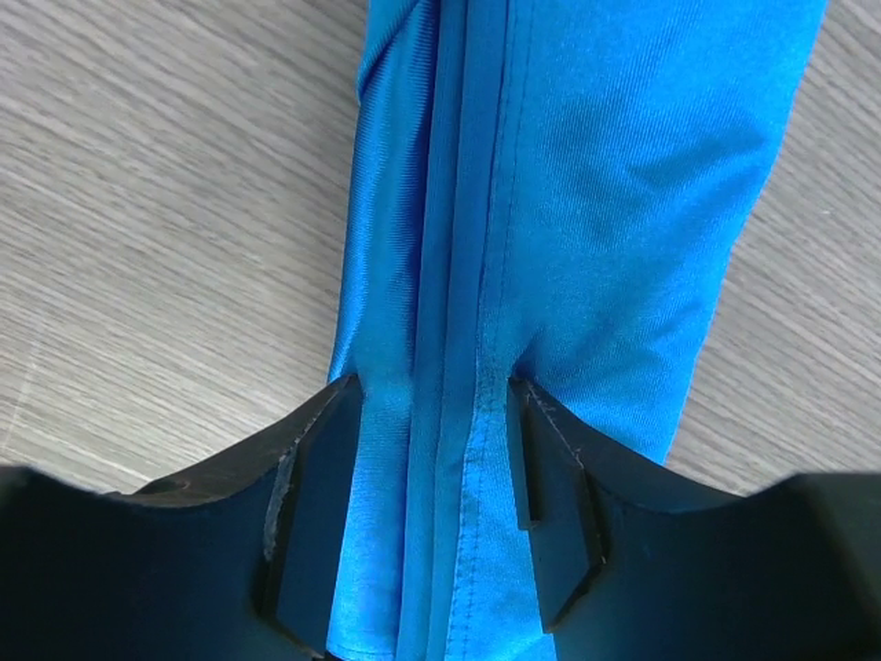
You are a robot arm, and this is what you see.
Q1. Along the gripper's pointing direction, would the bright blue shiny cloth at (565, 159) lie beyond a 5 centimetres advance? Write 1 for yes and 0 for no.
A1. 0

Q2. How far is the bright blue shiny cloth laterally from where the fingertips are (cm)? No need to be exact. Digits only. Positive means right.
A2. 3

